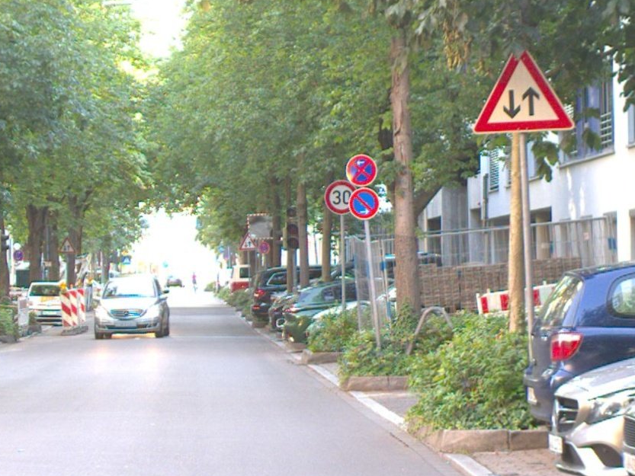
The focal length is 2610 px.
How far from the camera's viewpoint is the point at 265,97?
5414 cm

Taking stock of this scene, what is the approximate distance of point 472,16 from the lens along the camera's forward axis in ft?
71.0

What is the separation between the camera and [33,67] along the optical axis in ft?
186

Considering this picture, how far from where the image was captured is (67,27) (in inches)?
2317

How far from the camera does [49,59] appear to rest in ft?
187

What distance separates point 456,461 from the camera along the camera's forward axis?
20765mm

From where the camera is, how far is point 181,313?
221ft

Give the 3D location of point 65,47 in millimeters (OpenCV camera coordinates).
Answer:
(-5515, -4156, 57326)

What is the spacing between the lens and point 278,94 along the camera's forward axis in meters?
54.5

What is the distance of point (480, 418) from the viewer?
2170cm

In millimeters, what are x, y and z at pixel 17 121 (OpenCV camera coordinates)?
(-6502, -2505, 56459)
